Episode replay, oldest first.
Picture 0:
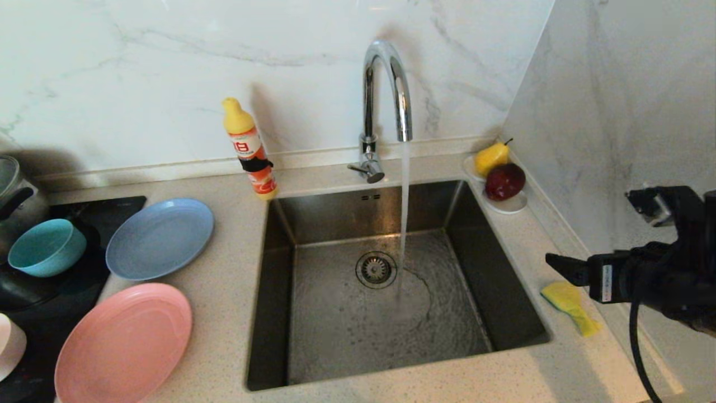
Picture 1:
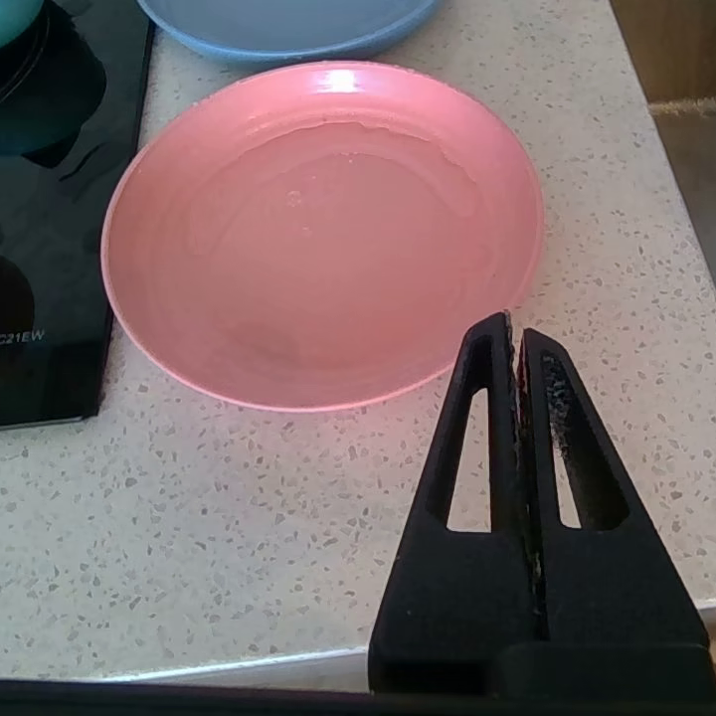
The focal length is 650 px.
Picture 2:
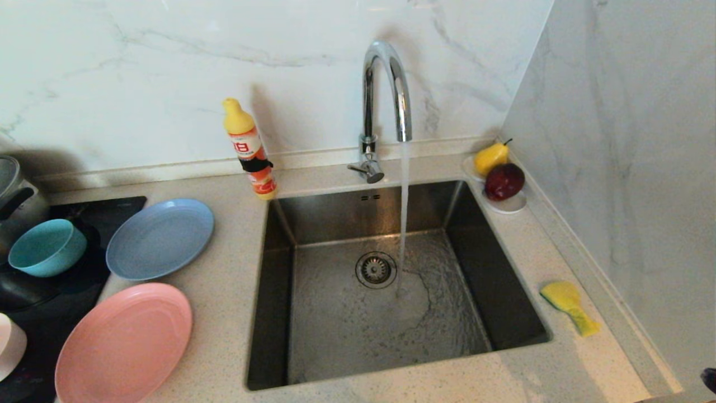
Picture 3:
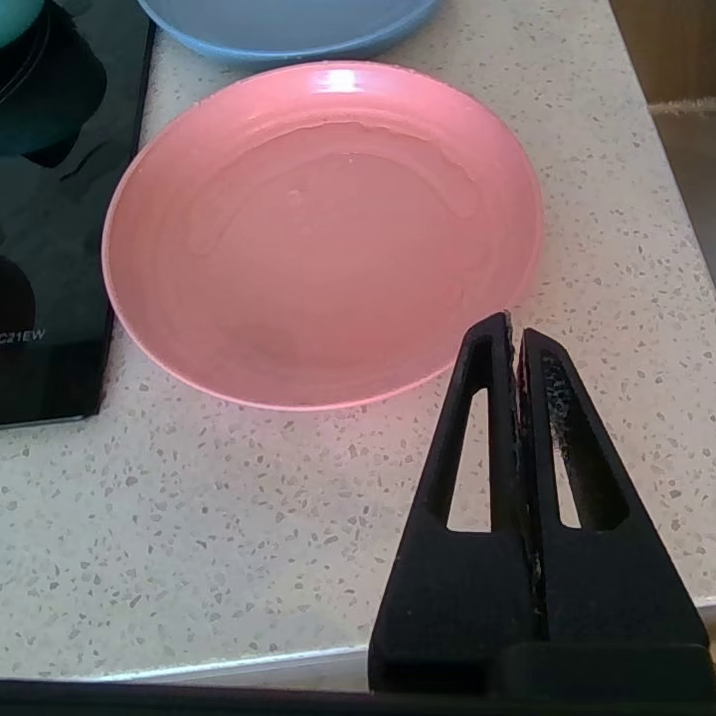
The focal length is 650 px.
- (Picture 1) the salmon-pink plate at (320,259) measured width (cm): 20.3
